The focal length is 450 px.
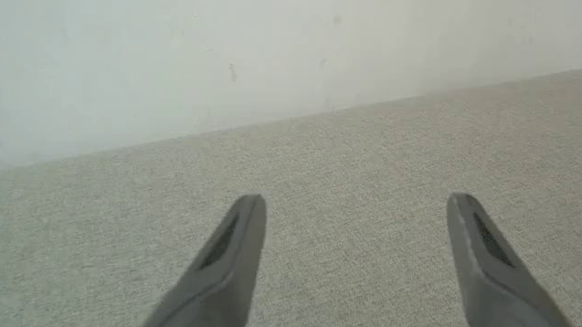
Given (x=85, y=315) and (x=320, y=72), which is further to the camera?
(x=320, y=72)

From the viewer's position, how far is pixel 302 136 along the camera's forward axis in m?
0.325

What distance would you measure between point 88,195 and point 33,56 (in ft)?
0.717

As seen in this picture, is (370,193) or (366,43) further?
(366,43)

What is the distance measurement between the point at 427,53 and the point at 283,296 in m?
0.444

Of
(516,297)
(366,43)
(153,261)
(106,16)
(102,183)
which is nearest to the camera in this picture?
(516,297)

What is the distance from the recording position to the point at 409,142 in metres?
0.302

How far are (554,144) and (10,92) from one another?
467 millimetres

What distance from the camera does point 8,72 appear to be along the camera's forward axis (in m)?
0.441

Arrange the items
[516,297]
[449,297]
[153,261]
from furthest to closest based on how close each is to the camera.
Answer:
[153,261], [449,297], [516,297]

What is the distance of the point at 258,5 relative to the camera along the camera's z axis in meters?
0.467

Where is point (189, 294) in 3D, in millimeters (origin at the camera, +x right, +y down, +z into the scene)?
(-16, 21, 78)

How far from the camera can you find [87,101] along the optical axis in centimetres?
47.4

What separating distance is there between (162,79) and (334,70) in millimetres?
189

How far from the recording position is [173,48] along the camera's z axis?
468 millimetres

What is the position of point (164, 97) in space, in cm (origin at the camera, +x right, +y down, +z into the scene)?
(-12.8, -6.9, 49.3)

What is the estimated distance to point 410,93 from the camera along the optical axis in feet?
1.912

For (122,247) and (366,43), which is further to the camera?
(366,43)

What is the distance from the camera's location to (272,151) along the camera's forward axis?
309mm

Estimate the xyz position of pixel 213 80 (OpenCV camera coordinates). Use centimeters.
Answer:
(-8.1, -8.8, 49.8)

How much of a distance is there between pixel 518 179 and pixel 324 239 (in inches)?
4.99

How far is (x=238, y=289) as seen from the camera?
0.274 feet

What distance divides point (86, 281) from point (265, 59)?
0.328m
